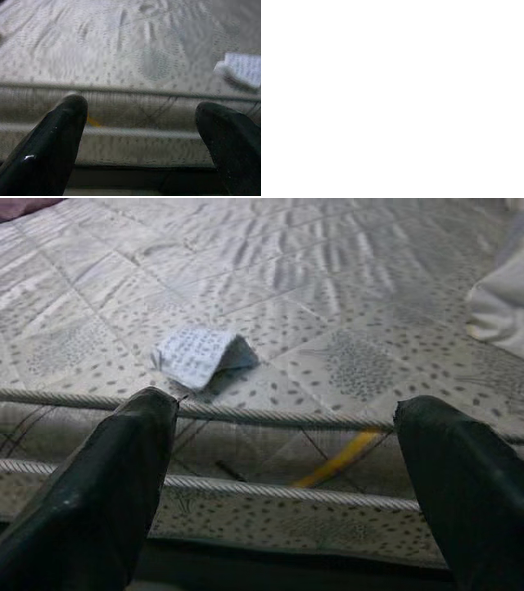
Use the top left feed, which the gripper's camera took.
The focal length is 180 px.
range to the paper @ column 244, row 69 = 282 mm
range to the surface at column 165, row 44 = 364 mm
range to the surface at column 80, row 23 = 408 mm
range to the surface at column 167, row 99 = 266 mm
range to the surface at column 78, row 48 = 336 mm
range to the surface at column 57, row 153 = 65 mm
